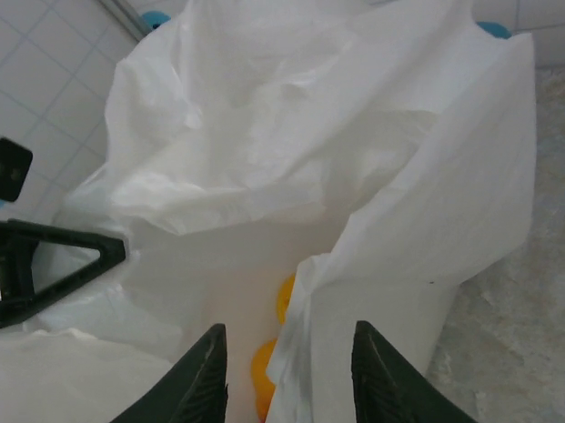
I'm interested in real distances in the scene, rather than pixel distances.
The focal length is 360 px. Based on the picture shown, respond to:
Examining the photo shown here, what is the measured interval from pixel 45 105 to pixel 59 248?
46.5cm

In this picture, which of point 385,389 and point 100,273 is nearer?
point 385,389

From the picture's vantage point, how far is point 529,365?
0.965 ft

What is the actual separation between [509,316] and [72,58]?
73.3 cm

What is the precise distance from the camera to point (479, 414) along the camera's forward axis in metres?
0.29

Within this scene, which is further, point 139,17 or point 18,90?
point 139,17

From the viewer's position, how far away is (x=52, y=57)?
587 mm

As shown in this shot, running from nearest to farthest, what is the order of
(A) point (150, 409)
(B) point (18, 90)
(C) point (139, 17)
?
(A) point (150, 409)
(B) point (18, 90)
(C) point (139, 17)

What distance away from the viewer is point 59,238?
0.786 ft

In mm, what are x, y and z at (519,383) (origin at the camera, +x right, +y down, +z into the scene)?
(197, 143, 291)

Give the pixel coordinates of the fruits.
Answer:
(262, 362)

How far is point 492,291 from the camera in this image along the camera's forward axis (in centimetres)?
33.3

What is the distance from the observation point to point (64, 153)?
62.2 cm

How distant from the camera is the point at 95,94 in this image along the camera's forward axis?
2.128 ft

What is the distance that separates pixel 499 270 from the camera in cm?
33.8

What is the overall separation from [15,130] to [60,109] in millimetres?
78

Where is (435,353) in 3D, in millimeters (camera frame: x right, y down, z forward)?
(143, 133, 330)
